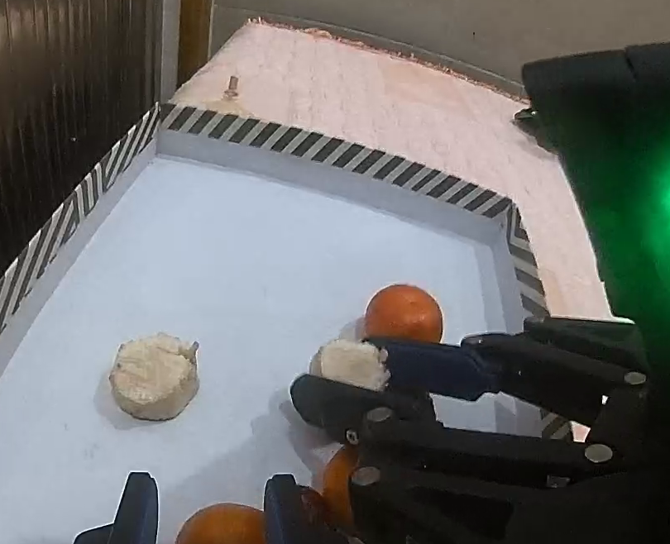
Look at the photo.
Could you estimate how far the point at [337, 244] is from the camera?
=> 27.8 centimetres.
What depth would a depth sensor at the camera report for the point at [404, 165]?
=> Roughly 30.0 centimetres.
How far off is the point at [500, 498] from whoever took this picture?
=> Approximately 9.0 centimetres.
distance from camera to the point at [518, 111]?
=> Estimated at 61.2 centimetres.
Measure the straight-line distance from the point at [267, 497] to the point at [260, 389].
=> Roughly 8.6 centimetres.
